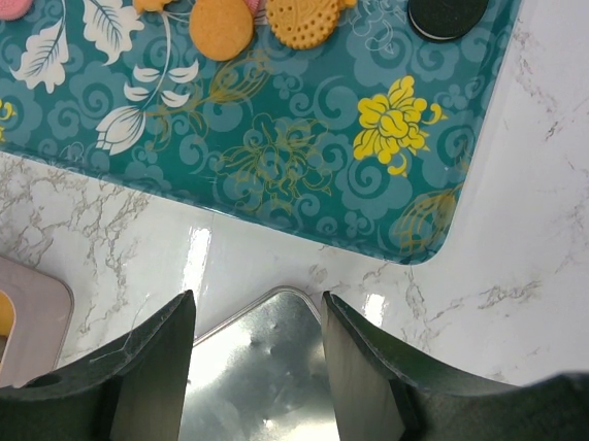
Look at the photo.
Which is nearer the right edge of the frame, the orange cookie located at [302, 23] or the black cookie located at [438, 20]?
the black cookie
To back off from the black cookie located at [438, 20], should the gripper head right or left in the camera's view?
left
